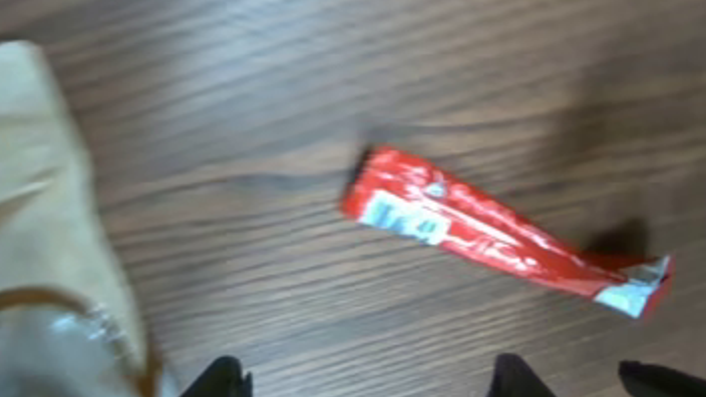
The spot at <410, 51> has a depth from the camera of 0.251 m.
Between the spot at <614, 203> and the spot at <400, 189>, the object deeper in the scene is the spot at <614, 203>.
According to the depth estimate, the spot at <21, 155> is 0.205 m from the camera.
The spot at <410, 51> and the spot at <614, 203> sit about 0.121 m from each other.
